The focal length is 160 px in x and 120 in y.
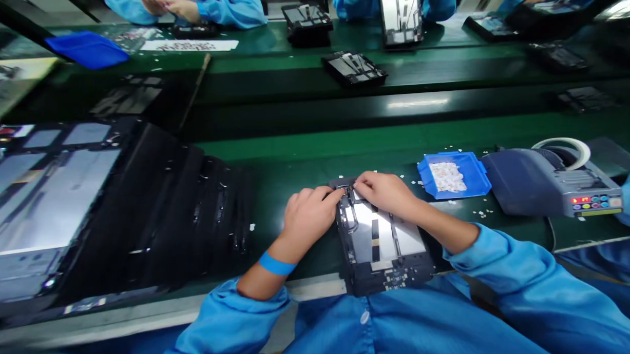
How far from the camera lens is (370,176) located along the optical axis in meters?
0.292

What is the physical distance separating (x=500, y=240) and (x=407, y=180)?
229 millimetres

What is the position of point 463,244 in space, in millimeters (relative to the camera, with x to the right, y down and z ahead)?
(225, 140, 202)

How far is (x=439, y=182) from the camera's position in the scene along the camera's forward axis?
348 millimetres

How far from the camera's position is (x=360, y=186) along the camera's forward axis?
30.8cm

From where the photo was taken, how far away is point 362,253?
286 millimetres

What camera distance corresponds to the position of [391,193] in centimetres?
25.3

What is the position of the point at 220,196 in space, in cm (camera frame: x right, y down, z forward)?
(-16.2, 4.8, 34.6)

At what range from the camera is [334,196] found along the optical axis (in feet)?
1.012

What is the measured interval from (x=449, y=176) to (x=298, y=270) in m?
0.444

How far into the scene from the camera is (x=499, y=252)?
0.169 meters

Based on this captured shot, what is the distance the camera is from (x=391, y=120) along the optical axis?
0.597 meters

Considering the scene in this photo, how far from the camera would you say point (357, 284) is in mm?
274

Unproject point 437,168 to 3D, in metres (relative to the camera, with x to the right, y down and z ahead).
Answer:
(0.316, -0.029, 0.362)
